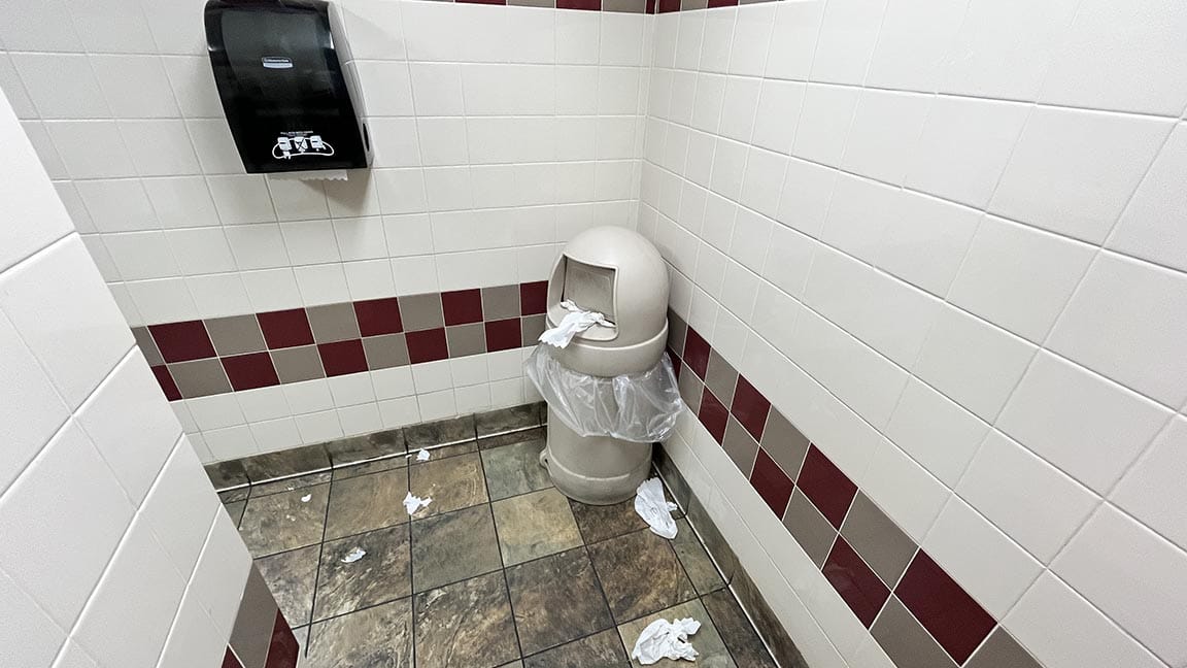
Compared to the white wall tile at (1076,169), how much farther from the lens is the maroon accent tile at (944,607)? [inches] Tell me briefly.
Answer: Depth difference is 6.1in.
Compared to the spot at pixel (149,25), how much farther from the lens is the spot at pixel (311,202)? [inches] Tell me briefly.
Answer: Depth difference is 7.4in.
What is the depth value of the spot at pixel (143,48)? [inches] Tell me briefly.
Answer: Close to 35.7in.
